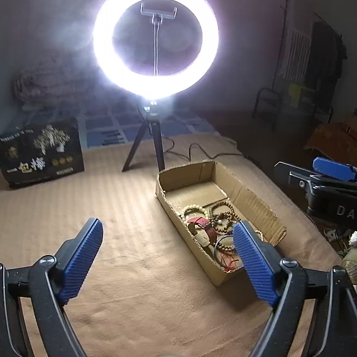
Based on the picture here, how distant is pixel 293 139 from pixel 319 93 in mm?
957

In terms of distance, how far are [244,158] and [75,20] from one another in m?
1.15

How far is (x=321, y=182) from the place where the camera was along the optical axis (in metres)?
0.11

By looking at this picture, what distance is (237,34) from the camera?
1359mm

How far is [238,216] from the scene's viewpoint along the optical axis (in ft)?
1.41

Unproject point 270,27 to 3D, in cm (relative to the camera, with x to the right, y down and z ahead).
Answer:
(91.6, -141.8, 130.0)

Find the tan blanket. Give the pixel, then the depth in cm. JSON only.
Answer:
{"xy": [38, 223], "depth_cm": 33.8}

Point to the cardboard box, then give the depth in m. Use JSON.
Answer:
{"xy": [248, 196], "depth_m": 0.419}

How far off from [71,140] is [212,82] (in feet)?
5.29

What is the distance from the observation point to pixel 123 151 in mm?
589

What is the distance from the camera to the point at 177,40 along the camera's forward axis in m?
0.33

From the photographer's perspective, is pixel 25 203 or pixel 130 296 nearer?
pixel 130 296

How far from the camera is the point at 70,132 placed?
0.43 meters

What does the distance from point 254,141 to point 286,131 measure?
637 millimetres

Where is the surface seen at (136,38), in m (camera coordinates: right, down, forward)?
(-0.079, -0.278, 0.310)

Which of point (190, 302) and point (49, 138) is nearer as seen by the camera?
point (190, 302)

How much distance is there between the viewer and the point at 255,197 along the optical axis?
40.3cm

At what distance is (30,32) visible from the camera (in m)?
0.63

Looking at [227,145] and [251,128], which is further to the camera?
[251,128]
